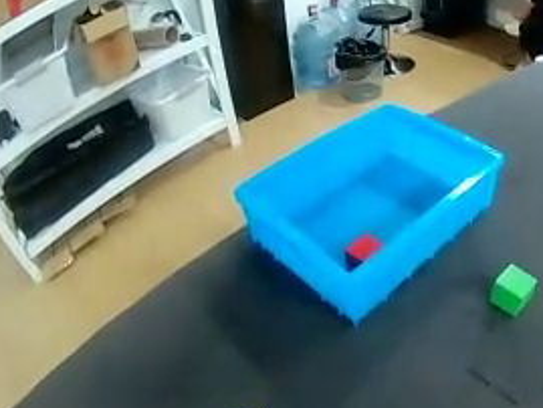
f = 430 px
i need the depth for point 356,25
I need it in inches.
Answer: 88.8 inches.
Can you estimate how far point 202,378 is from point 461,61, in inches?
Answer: 100.7 inches.
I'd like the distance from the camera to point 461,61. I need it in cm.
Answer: 235.8 centimetres.
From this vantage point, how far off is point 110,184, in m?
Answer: 1.761 metres.
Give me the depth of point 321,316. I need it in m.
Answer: 0.371 metres.
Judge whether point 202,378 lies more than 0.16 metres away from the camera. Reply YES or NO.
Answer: YES.
